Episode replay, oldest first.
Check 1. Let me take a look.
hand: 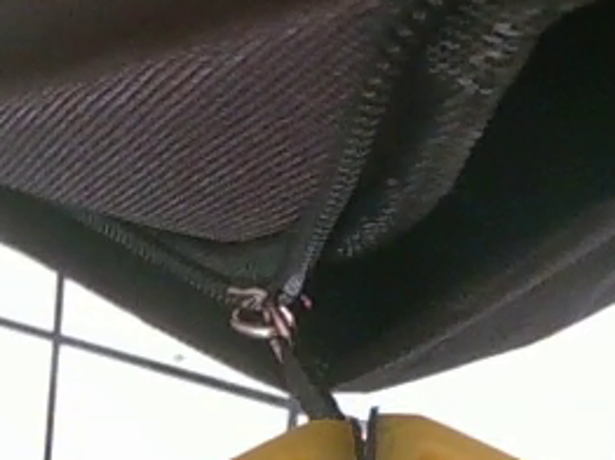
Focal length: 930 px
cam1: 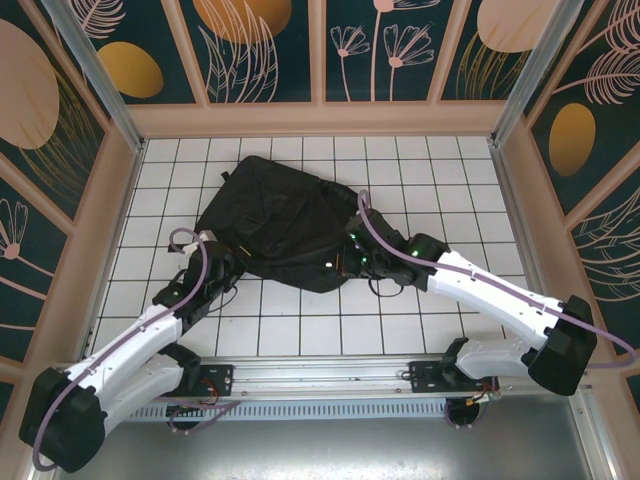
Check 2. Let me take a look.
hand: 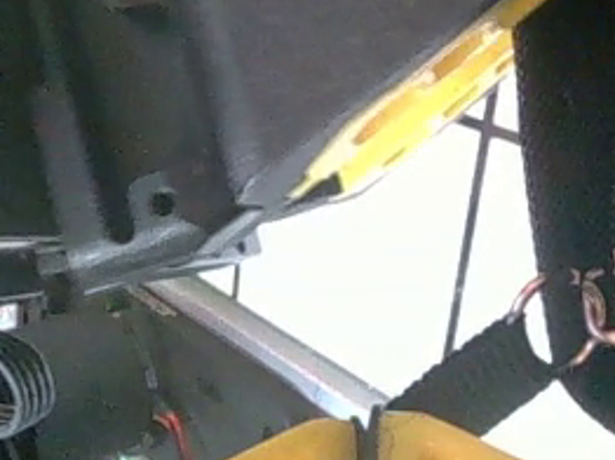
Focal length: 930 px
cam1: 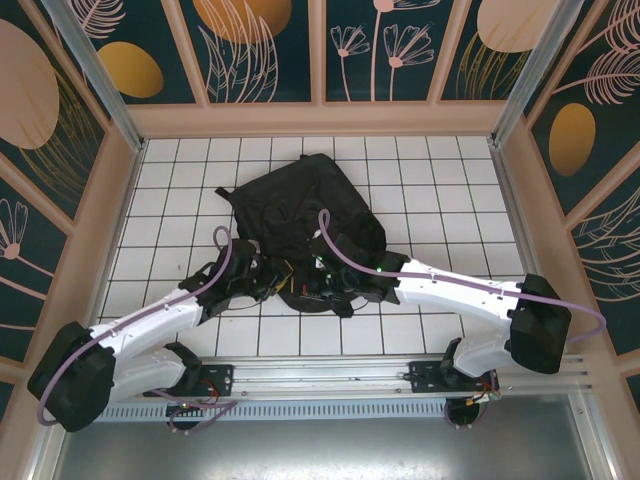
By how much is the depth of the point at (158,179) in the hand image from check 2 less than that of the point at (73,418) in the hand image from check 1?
24.6 centimetres

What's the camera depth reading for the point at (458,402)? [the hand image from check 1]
~26.9 centimetres

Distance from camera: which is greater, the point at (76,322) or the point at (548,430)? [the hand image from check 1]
the point at (76,322)

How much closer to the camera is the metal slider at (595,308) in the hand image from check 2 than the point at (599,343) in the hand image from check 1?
13.6 centimetres

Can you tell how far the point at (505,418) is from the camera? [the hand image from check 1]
~26.3 centimetres

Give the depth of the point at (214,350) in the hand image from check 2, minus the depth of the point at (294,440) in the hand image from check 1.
28.3 centimetres

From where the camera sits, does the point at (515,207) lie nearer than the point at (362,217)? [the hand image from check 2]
yes

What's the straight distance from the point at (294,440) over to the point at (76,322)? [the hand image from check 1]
~26.4 centimetres

